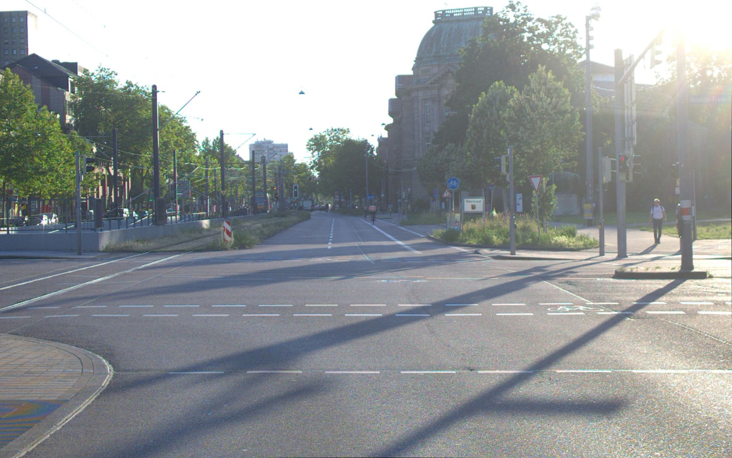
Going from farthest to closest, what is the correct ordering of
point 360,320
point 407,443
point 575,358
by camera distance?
point 360,320
point 575,358
point 407,443

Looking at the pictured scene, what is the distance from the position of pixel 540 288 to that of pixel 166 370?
12520 millimetres

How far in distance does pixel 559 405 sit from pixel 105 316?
9263 mm

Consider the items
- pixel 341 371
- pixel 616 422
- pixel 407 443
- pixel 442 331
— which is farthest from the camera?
pixel 442 331

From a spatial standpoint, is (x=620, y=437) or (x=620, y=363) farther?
(x=620, y=363)

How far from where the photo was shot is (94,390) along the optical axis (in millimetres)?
10795

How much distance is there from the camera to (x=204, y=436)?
344 inches

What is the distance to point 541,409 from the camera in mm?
9947

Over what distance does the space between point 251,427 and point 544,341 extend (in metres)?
6.33

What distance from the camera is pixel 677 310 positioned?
61.6ft

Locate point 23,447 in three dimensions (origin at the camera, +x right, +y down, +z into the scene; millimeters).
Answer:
(-2146, 1396, 8241)

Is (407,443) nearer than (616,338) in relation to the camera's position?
Yes

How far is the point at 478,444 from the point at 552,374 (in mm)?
3641

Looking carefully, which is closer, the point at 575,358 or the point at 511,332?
the point at 575,358

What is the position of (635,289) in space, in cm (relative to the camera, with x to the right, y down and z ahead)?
(482, 115, 2316)

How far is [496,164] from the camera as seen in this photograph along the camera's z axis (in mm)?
69490

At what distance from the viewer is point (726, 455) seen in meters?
8.12

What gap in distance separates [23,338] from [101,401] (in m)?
5.43

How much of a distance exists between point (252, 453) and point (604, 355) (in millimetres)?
6171

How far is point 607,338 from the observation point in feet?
49.3

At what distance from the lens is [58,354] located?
43.8 ft

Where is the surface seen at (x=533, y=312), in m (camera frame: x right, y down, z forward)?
(2.43, 1.25, 18.73)

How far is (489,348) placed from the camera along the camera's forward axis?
553 inches
